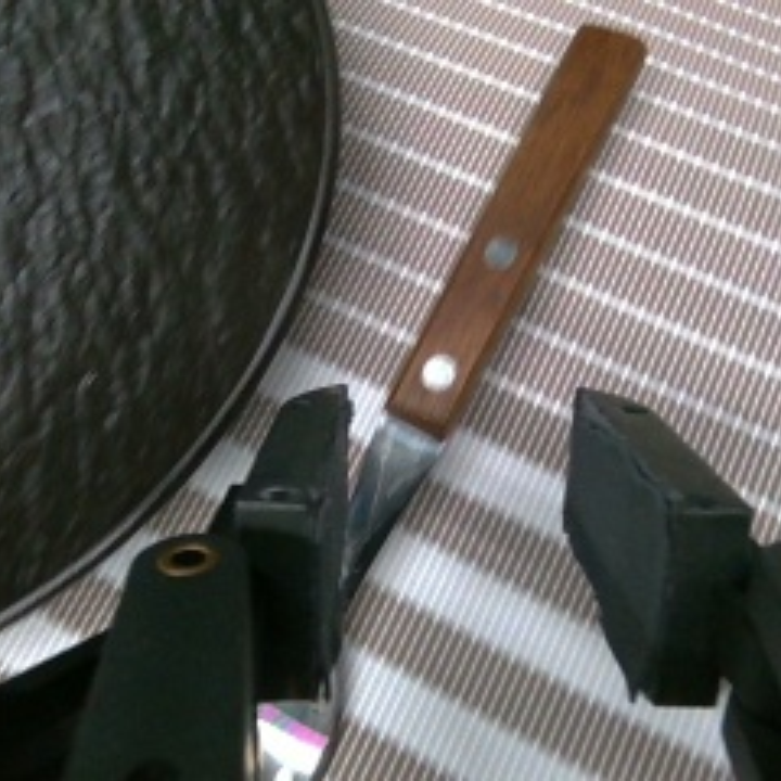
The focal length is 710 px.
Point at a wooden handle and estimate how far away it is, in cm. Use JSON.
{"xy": [509, 248], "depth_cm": 14.1}
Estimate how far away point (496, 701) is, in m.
0.128
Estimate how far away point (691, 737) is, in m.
0.124
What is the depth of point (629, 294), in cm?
14.7
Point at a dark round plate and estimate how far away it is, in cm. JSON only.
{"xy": [17, 180], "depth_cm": 15.3}
